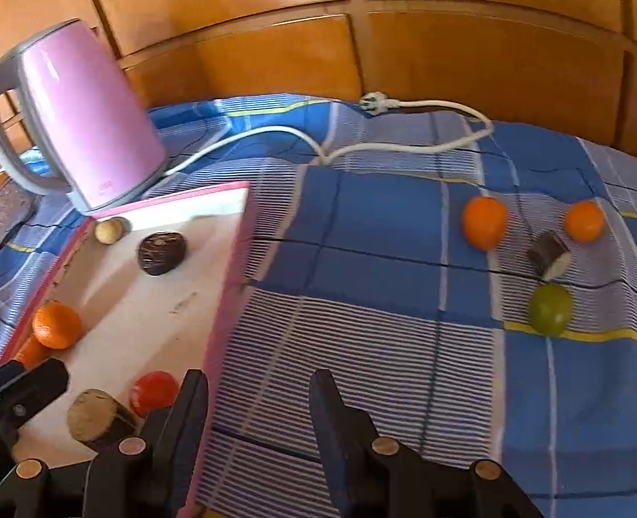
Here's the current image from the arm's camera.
the pink kettle at (x=77, y=114) depth (from camera) (m)	0.291
the green fruit at (x=550, y=309) depth (from camera) (m)	0.183
the dark round fruit at (x=162, y=253) depth (from camera) (m)	0.257
pixel (x=411, y=47) depth (from camera) (m)	0.380
the pink-rimmed white tray at (x=228, y=263) depth (from camera) (m)	0.220
the small tan fruit at (x=109, y=230) depth (from camera) (m)	0.306
sensor-to-red fruit at (x=154, y=392) distance (m)	0.163
